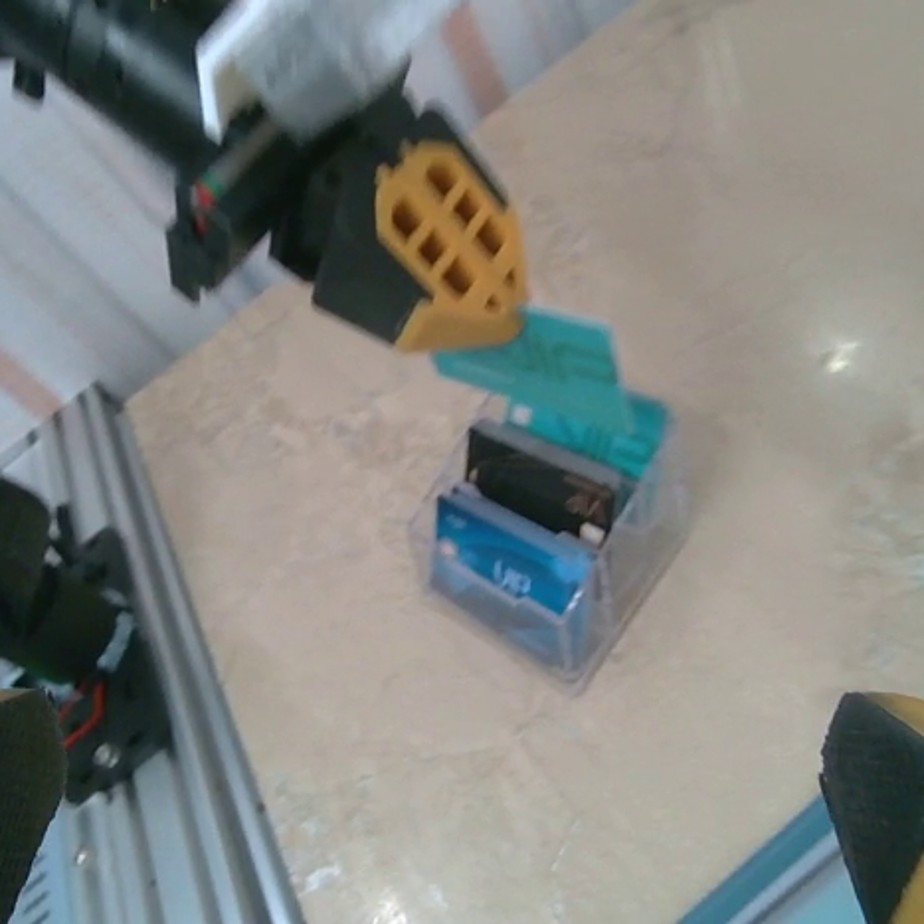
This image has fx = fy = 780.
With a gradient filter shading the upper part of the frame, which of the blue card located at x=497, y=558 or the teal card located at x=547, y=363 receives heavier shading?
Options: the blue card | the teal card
the teal card
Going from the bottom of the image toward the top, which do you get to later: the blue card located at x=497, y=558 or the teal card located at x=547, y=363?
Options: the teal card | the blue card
the teal card
